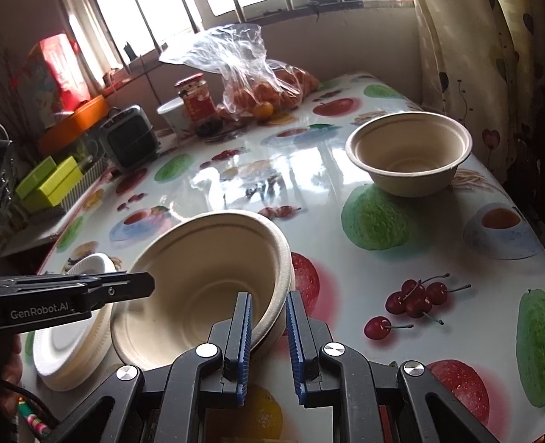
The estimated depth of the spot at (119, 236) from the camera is 34.2 cm.
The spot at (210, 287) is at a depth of 20.1 cm.
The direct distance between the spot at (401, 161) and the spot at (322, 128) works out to 16.7 cm.
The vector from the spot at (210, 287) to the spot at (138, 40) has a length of 86.8 cm.
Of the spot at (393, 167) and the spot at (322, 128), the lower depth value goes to the spot at (393, 167).
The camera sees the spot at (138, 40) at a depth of 62.2 cm.
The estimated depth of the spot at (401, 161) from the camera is 27.0 cm.
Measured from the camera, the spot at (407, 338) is 14.4 cm away.
